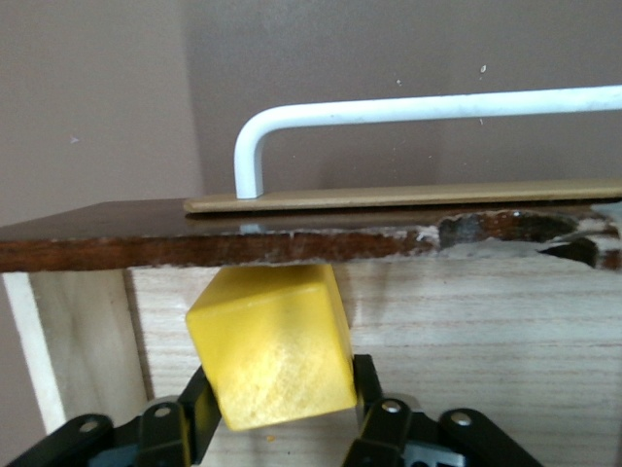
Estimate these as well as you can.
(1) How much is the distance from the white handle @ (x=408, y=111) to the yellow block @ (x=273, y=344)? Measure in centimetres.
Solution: The distance is about 8.9 cm.
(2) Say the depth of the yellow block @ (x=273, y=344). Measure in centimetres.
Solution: About 13.1 cm from the camera.
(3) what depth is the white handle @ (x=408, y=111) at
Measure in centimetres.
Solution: About 11.7 cm from the camera.
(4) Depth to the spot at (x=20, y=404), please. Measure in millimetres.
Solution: It's roughly 336 mm from the lens.
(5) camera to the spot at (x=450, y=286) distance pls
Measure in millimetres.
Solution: That's 157 mm.
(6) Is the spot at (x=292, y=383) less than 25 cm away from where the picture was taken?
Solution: Yes
